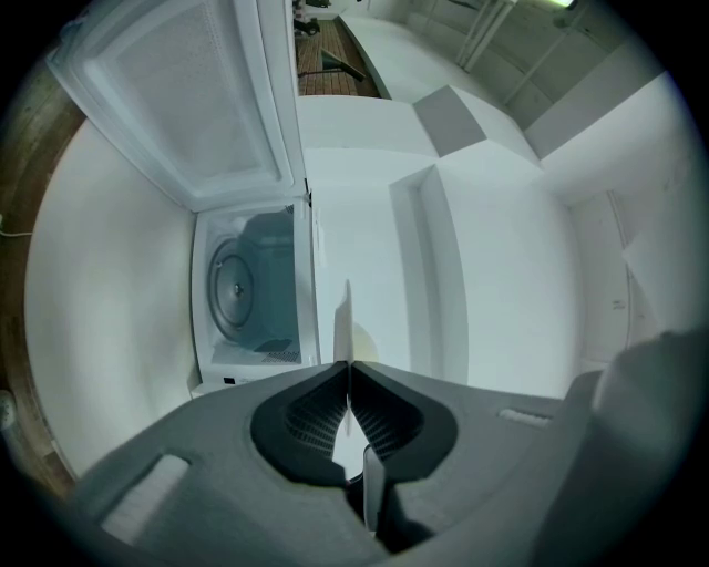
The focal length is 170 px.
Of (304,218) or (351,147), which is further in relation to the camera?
(351,147)

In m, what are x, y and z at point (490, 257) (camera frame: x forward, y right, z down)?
(0.559, 0.559, -0.098)

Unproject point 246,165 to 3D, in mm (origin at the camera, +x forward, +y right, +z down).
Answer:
(193, -155, -172)

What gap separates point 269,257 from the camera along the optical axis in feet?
1.733

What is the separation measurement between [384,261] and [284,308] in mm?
425

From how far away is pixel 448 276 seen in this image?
61.2 cm

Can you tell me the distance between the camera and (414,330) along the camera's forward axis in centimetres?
66.0

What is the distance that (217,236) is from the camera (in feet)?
0.947

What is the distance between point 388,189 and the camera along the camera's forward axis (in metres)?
0.718

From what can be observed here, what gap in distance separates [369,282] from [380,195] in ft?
1.344

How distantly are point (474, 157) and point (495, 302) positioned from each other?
614mm

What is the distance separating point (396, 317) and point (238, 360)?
557mm

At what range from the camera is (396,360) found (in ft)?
2.090

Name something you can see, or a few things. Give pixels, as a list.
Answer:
- plate (347, 328)

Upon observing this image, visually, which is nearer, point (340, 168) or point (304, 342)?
point (304, 342)

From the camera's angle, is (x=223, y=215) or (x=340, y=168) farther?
(x=340, y=168)

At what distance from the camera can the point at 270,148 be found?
17.3 centimetres

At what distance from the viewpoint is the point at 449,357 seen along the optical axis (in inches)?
24.04
